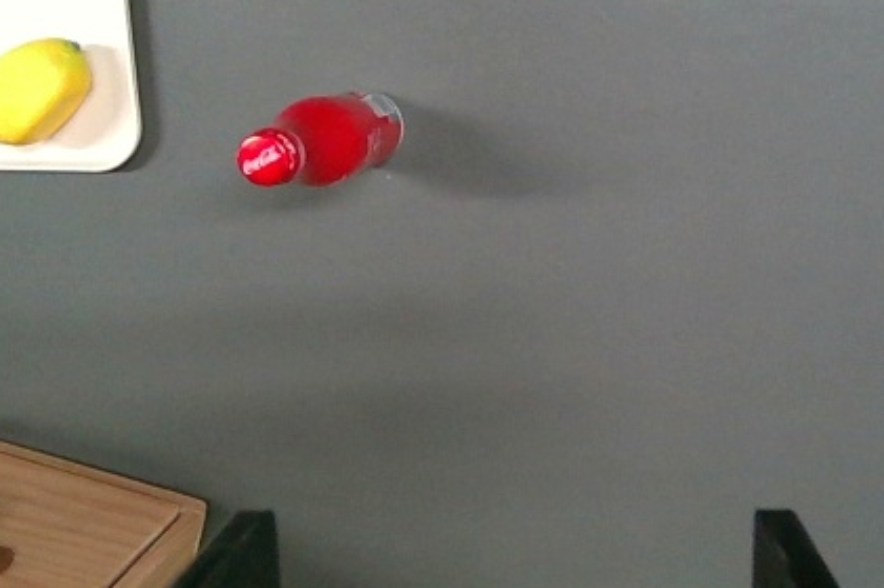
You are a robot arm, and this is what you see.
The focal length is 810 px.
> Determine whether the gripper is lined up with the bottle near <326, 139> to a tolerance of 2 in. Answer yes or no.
no
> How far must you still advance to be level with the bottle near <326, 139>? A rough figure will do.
roughly 0.29 m
